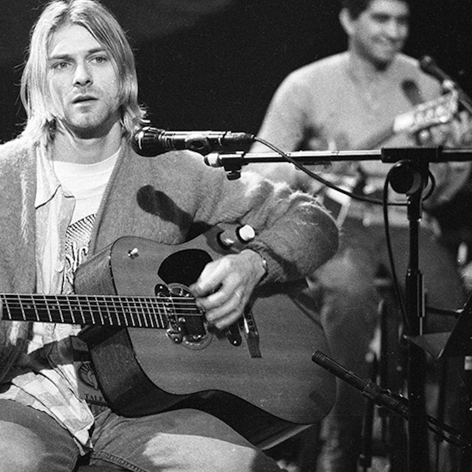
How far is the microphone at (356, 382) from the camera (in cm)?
412.5
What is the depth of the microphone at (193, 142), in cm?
425.8
